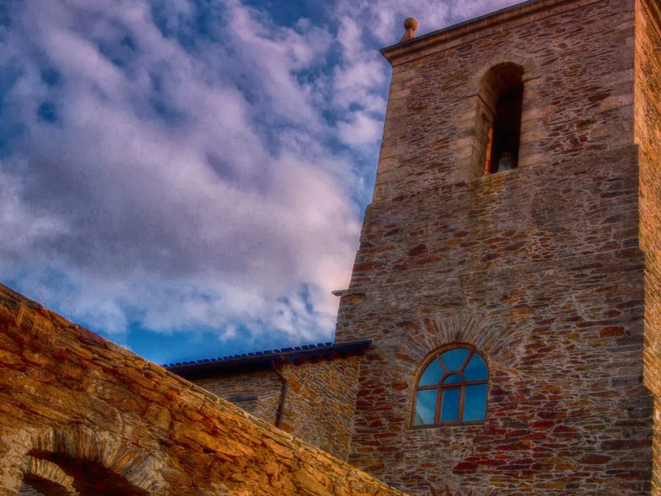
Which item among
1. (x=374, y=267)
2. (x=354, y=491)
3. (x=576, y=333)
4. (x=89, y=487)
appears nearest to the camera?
(x=89, y=487)

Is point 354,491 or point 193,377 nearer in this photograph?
point 354,491

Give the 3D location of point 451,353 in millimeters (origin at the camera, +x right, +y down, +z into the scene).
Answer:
(1799, 1568, 12679)

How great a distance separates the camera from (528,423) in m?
11.3

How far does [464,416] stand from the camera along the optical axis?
1199cm

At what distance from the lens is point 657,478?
10254 mm

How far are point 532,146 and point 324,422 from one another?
5.64 m

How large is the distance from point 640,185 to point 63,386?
9.75 meters

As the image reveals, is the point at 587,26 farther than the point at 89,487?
Yes

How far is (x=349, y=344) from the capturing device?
13058mm

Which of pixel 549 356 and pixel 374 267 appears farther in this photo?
pixel 374 267

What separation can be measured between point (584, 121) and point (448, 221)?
8.93ft

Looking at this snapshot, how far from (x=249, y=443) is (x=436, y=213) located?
8787mm

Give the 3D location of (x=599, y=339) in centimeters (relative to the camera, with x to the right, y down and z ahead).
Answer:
(365, 123, 1138)

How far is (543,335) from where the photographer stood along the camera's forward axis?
11.9 metres

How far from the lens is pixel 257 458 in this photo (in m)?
5.96

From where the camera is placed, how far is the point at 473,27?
16.3 m

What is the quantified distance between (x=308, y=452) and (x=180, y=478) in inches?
43.0

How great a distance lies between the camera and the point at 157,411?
5578mm

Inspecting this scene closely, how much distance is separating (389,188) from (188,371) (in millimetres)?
4867

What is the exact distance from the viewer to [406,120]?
52.6ft

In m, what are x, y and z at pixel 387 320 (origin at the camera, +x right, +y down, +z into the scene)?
(0.89, 1.14, 13.47)

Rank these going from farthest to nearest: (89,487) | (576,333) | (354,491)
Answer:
(576,333), (354,491), (89,487)
